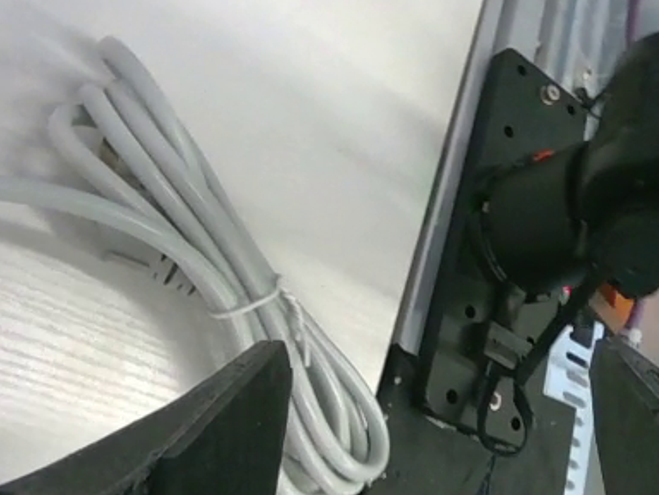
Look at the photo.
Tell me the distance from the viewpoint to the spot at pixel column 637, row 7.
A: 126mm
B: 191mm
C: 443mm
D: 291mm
C
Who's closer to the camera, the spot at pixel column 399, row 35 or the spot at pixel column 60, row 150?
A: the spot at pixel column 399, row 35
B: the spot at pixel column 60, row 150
B
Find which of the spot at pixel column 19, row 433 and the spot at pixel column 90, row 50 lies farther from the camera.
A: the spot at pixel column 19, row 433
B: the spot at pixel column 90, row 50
B
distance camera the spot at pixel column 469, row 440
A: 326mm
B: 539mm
A
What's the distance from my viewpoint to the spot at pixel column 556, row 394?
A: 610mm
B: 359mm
B
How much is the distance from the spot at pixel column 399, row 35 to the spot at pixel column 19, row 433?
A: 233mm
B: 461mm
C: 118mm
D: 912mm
A
